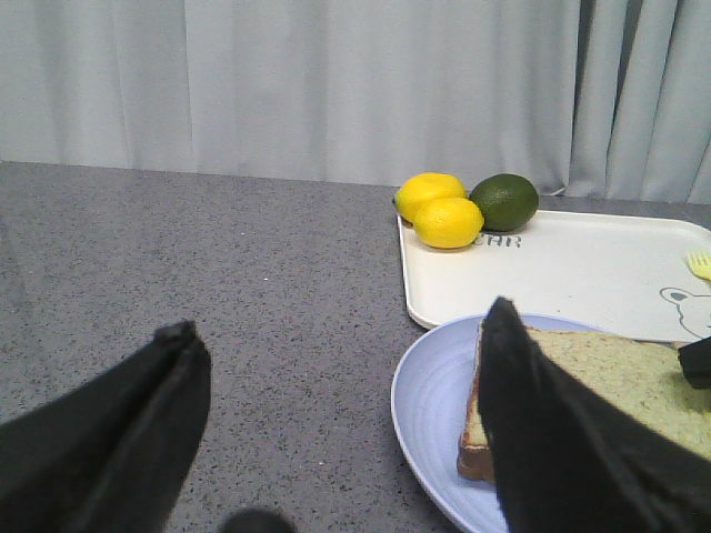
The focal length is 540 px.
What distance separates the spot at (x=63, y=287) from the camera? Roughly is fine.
roughly 50 cm
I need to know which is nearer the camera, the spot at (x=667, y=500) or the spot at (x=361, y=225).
the spot at (x=667, y=500)
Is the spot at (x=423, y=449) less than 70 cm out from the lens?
yes
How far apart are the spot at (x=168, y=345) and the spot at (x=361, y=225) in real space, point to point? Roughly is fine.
roughly 56 cm
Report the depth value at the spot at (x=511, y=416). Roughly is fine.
roughly 10 cm
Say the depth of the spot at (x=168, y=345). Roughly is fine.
roughly 9 cm
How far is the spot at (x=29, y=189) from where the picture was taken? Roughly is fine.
roughly 69 cm
